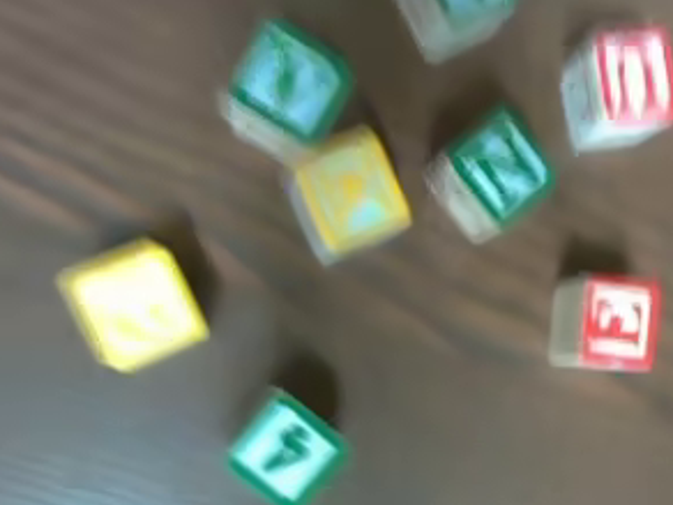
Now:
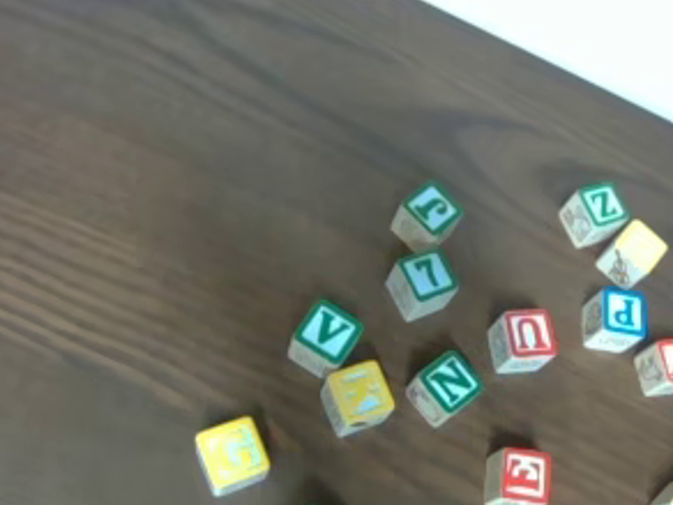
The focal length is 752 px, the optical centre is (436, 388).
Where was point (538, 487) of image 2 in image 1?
[638, 341]
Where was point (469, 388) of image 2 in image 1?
[533, 182]
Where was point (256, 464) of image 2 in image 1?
[182, 330]
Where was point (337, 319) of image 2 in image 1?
[308, 63]
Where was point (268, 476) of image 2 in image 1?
[205, 339]
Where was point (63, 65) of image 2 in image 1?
out of view
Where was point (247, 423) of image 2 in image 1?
[161, 256]
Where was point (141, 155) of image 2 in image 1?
out of view
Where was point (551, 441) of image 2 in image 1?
[654, 256]
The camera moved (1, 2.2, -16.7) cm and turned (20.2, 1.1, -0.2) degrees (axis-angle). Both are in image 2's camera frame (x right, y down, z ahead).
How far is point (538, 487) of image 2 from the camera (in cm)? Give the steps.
Same point in image 1: (638, 341)
Lens distortion: small
Without the rotation = (638, 341) rotated by (-20.2, -1.1, 0.2) degrees = (630, 613)
Parallax in y = 613 − 487 = 126 px
Pixels from centre = 613 − 388 = 225 px
Depth = (focal length × move down − pixels from centre × move ahead) / parallax = (752 × 2.2 − 225 × (-16.7)) / 126 = (1654.4 − (-3757.5)) / 126 = 5411.9 / 126 = 43.0 cm
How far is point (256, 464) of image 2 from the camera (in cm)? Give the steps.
Same point in image 1: (182, 330)
Lens distortion: small
Without the rotation = (182, 330) rotated by (-20.2, -1.1, 0.2) degrees = (156, 600)
Parallax in y = 600 − 464 = 136 px
Pixels from centre = 600 − 388 = 212 px
Depth = (focal length × move down − pixels from centre × move ahead) / parallax = (752 × 2.2 − 212 × (-16.7)) / 136 = (1654.4 − (-3540.4)) / 136 = 5194.8 / 136 = 38.2 cm
